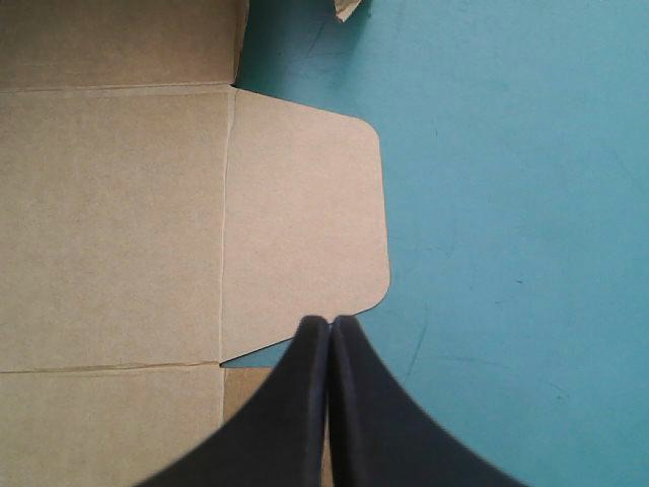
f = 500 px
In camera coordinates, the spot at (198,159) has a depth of 31.7 cm.
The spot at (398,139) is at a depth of 32.3 cm.
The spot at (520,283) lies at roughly 29.0 cm from the camera.
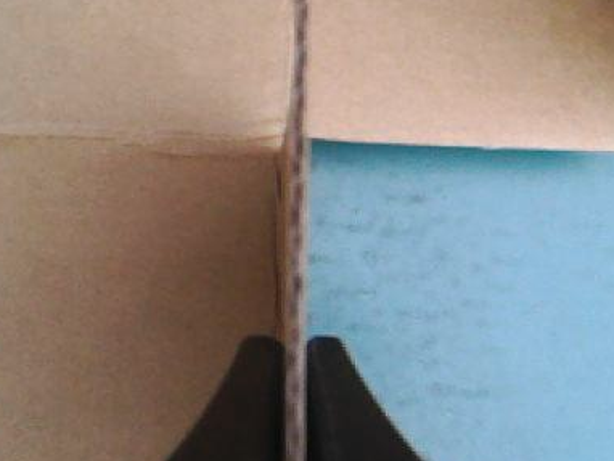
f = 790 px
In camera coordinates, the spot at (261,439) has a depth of 9.0 cm.
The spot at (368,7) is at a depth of 19.0 cm.
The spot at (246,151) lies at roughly 18.5 cm from the camera.
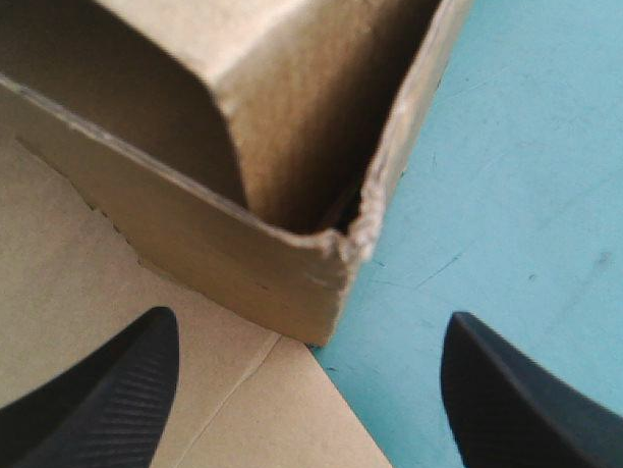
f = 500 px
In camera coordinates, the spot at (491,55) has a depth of 28.3 cm.
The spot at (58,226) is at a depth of 24.8 cm.
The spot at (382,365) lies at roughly 23.4 cm from the camera.
